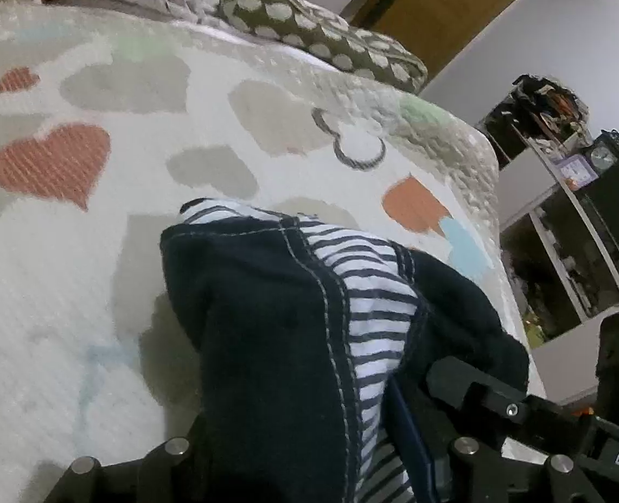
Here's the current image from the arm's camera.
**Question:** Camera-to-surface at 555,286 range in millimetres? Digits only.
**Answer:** 1269

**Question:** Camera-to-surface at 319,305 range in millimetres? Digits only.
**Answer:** 89

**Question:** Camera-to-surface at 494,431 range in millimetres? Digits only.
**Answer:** 103

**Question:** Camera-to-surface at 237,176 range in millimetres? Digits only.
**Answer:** 247

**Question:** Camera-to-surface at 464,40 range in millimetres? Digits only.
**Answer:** 2285

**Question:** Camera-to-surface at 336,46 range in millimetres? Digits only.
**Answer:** 511

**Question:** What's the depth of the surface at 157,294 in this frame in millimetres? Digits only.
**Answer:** 161

